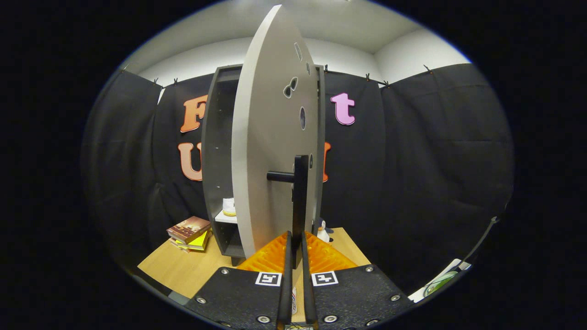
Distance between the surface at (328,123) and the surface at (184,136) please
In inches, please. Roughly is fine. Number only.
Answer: 37
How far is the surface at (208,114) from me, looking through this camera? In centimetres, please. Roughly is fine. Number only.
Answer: 35
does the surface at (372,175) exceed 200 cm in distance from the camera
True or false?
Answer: false
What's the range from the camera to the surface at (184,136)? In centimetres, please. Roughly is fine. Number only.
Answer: 77
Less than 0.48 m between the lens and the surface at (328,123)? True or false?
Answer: false
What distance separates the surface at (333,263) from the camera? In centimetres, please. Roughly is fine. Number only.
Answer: 8
